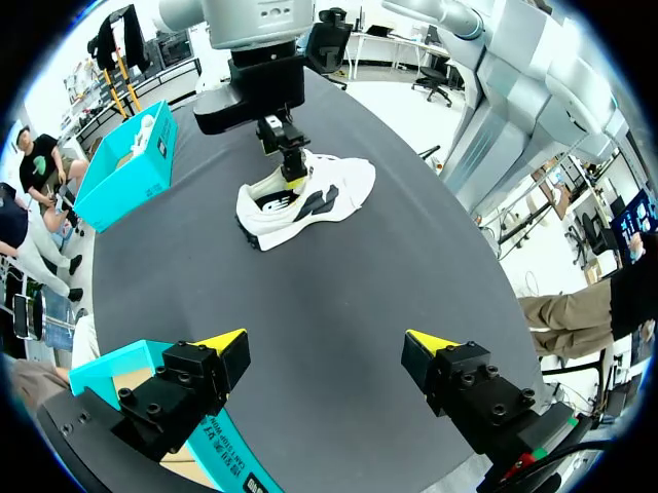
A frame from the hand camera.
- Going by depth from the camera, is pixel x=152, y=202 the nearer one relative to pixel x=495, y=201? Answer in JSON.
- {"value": true}
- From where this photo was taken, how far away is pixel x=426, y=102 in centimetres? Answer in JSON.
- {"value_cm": 222.1}
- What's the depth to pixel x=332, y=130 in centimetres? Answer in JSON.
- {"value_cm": 54.7}
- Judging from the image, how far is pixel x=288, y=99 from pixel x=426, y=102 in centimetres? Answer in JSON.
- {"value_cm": 311.4}
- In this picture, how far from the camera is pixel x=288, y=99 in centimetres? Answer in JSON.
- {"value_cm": 17.4}
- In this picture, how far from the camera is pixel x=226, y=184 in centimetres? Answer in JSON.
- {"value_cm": 44.7}
